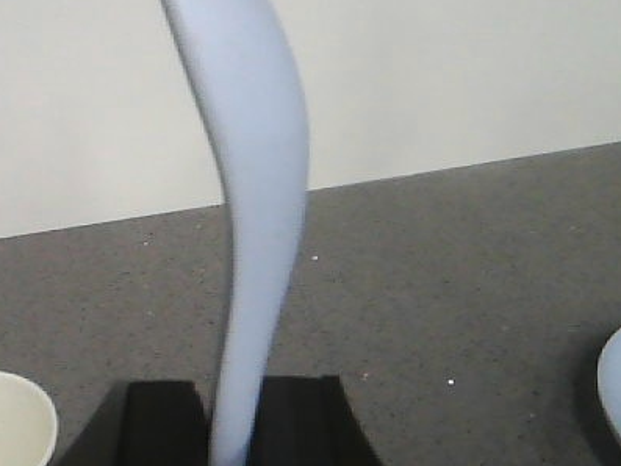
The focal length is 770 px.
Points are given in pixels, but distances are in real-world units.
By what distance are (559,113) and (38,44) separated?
528 millimetres

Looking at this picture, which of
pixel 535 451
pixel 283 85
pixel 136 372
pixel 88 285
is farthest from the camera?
pixel 88 285

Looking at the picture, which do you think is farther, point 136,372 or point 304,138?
point 136,372

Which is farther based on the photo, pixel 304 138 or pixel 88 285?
pixel 88 285

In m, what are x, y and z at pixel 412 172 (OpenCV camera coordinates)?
(0.104, -0.062, 0.818)

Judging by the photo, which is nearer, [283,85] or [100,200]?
[283,85]

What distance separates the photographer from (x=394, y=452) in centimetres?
49.5

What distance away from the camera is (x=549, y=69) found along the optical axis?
0.809 metres

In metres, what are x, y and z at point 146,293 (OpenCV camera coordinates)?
(-0.135, 0.050, 0.629)

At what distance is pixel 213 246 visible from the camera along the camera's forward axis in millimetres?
689

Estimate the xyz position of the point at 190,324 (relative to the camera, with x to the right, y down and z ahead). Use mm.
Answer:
(-93, 72, 596)

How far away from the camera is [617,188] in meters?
0.798

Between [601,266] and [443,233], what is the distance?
0.426 ft

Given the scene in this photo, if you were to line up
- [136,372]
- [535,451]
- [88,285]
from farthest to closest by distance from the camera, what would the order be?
[88,285] → [136,372] → [535,451]

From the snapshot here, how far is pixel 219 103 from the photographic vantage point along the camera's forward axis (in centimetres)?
8.9

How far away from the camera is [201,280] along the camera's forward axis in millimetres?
647

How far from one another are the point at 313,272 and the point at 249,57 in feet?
1.883

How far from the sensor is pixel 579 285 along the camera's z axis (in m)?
0.655

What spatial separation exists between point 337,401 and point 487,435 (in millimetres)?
432

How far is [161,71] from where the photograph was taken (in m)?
0.671

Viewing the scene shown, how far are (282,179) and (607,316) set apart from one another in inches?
22.77

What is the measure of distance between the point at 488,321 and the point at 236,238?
1.778ft

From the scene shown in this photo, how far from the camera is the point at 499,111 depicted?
81.6cm
